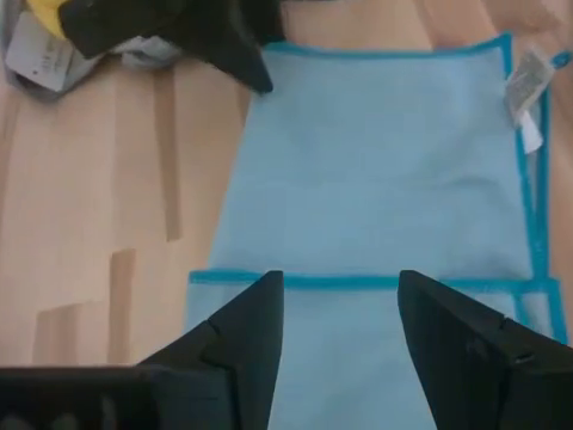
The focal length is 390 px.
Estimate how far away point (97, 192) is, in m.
0.245
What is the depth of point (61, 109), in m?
0.278
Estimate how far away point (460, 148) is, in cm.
22.3
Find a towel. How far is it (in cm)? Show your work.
Pixel: (375, 167)
Endpoints: (213, 241), (546, 229)
Size in pixels = sqrt((546 - 213)^2 + (241 - 229)^2) = 333 px
True size: about 17.8 cm
Distance from the camera = focal length * true size / size in pixels = 390 * 17.8 / 333 = 20.8 cm
